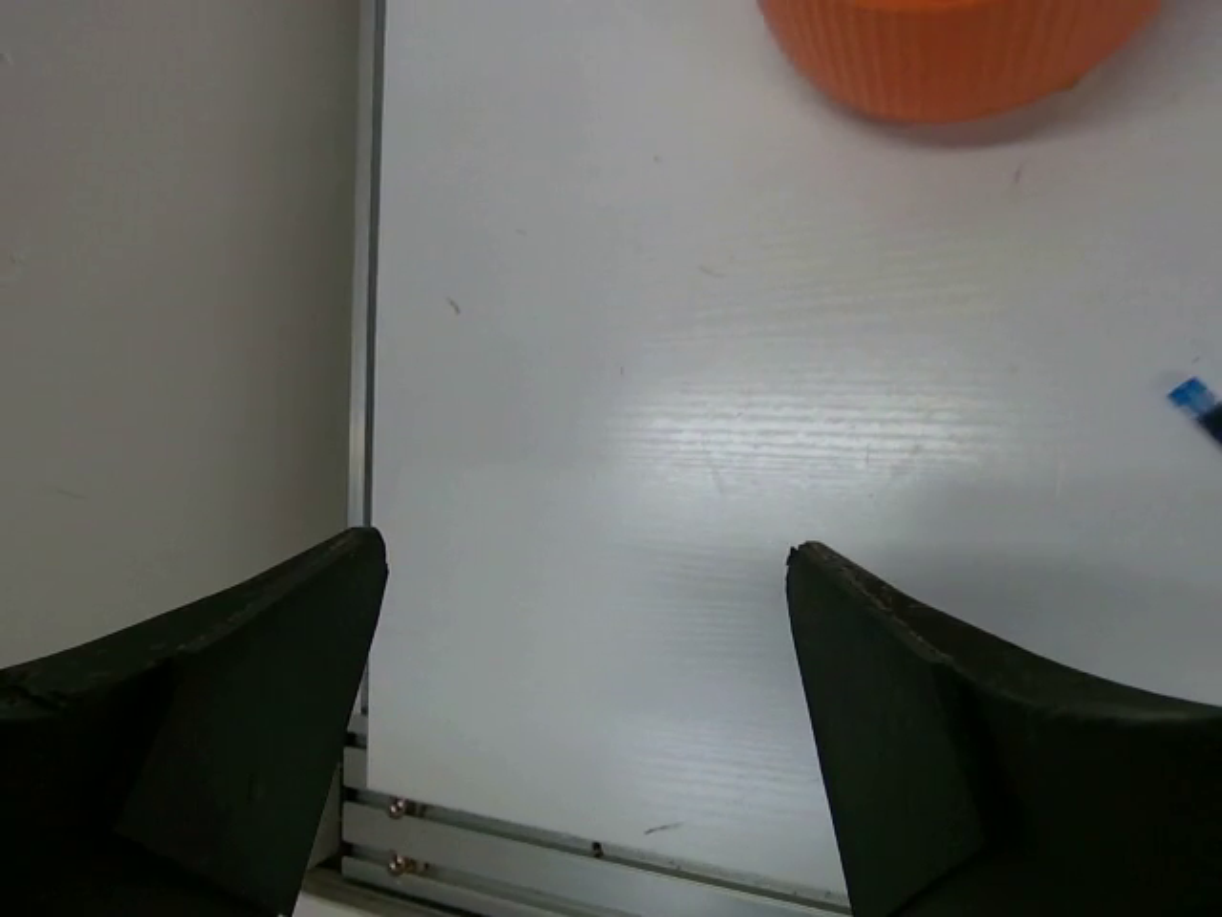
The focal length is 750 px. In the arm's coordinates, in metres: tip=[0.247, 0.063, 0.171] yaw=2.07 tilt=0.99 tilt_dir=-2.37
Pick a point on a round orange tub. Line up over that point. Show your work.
Round orange tub: pixel (898, 58)
Spot straight below the gripper: (757, 529)
Offset right in the image ≈ 0.058 m
Offset up in the image ≈ 0.142 m
Image right, in the arm's axes = (cos(yaw), sin(yaw)) = (cos(2.07), sin(2.07)) = (-0.479, 0.878)
Image up, in the arm's axes = (-sin(yaw), cos(yaw)) = (-0.878, -0.479)
Move = offset right × image right + offset up × image up = 0.058 × (-0.479, 0.878) + 0.142 × (-0.878, -0.479) = (-0.152, -0.017) m
Target = tip + move = (0.247, 0.063) + (-0.152, -0.017) = (0.095, 0.046) m
Distance to move = √((-0.152)² + (-0.017)²) = 0.153 m
Lined up already (within 0.02 m)? 0.153 ≥ 0.02, so no
